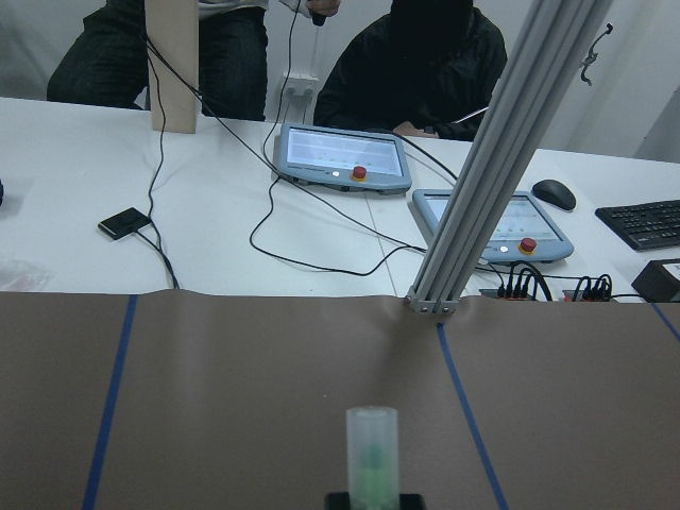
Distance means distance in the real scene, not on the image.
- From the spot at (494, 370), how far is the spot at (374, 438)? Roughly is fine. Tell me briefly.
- ~526 mm
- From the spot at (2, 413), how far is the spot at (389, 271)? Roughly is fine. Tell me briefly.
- ~615 mm
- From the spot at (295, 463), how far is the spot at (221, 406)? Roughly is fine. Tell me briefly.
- ~101 mm
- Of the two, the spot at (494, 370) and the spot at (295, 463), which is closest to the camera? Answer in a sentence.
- It looks like the spot at (295, 463) is nearer.
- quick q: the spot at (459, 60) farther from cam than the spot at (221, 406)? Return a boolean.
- true
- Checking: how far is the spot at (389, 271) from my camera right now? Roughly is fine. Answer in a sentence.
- It's about 910 mm away.
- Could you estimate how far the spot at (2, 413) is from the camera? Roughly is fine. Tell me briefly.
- Around 481 mm.
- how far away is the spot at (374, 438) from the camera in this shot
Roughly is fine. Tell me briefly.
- Depth: 159 mm.
